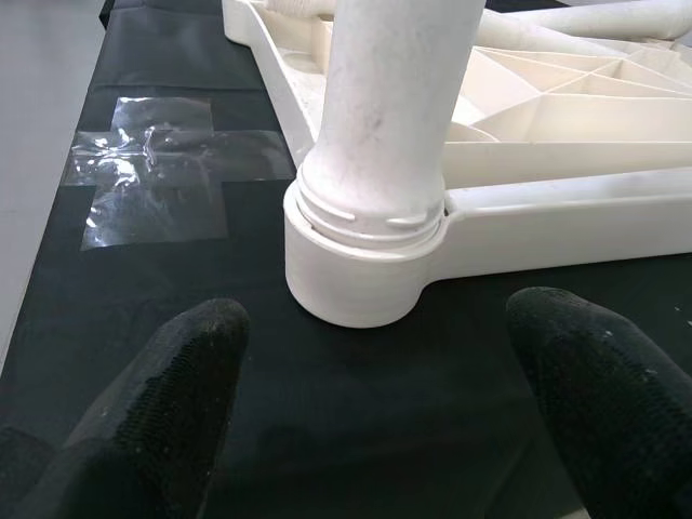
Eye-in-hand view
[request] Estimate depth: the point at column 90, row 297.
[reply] Around 6.9 inches.
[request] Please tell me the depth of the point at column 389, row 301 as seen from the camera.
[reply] Around 6.5 inches.
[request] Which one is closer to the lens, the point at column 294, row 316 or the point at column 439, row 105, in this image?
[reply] The point at column 439, row 105.
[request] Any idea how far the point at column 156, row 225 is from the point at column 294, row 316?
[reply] Around 3.5 inches.
